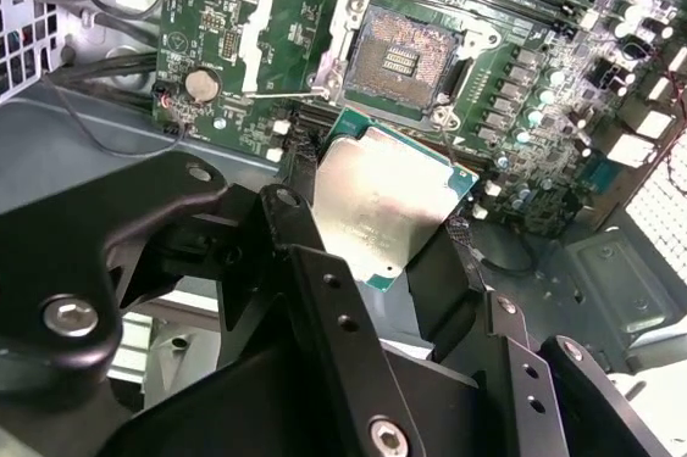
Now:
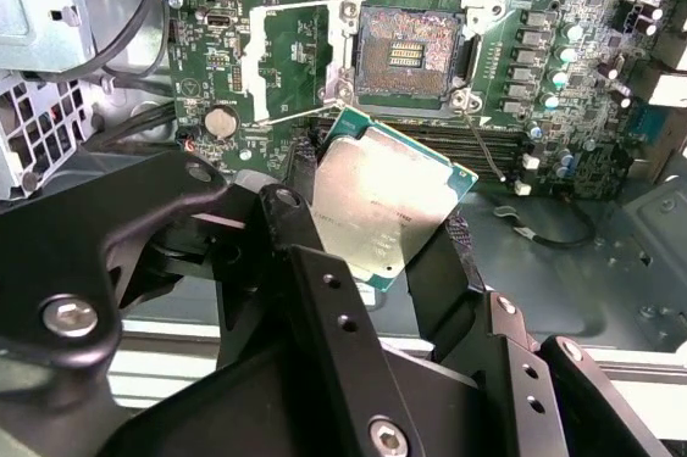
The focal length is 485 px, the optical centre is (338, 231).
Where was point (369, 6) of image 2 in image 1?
[375, 5]
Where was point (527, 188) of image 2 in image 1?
[484, 212]
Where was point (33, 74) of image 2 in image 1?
out of view
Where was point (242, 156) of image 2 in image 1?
[216, 124]
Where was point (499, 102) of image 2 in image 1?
[476, 127]
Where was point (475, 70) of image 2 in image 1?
[461, 91]
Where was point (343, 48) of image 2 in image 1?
[342, 40]
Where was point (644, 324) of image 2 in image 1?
hidden
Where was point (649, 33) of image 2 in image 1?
[620, 94]
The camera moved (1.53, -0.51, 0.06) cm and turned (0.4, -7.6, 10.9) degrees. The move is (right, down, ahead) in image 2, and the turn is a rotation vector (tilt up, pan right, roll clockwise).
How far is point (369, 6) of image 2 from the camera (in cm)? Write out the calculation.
Same point in image 1: (375, 5)
Lens distortion: small
Without the rotation = (375, 5) rotated by (-0.4, 7.6, -10.9) degrees = (396, -3)
Parallax in x = 396 - 369 = 27 px
Pixels from centre = 396 - 338 = 58 px
Depth = (focal length · move right - pixels from centre · move ahead) / parallax = (485 · 1.53 - 58 · 0.06) / 27 = (742.05 - 3.48) / 27 = 738.57 / 27 = 27.4 cm
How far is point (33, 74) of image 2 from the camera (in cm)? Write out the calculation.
Same point in image 1: out of view, so can't triangulate
Estimated depth ≈ 23.6 cm
